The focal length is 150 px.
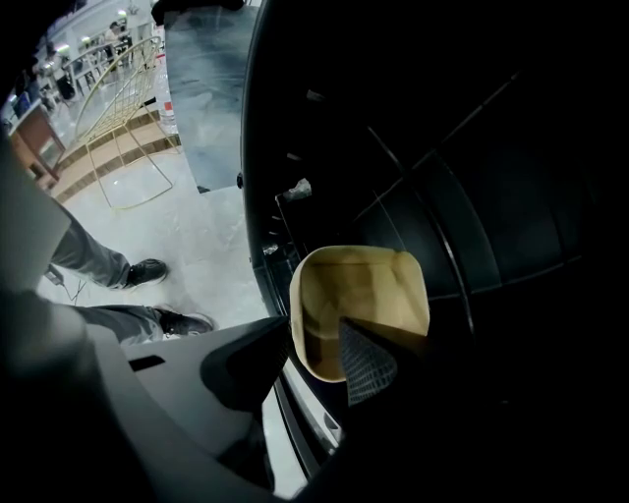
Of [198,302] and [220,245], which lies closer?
[198,302]

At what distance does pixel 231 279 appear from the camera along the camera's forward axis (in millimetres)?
635

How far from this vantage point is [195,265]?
58.9cm

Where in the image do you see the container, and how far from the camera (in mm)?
(366, 286), 138 mm

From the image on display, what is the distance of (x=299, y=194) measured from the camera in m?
0.23

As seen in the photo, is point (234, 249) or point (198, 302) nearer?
point (198, 302)

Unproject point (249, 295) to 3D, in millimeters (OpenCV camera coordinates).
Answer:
(-307, 215, 642)

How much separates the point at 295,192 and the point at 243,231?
61.6 cm

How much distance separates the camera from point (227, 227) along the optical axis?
0.71 meters

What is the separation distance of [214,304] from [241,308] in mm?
124

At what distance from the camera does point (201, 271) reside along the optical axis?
0.59 meters

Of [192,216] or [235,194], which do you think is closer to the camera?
[192,216]

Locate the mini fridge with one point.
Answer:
[473, 177]

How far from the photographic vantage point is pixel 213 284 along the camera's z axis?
23.51 inches

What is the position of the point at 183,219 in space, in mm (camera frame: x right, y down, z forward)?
(-696, -156, 624)

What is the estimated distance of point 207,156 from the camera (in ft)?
1.74

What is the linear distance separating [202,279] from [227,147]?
2.036ft

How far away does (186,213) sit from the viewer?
0.64 metres

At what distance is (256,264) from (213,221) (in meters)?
0.36
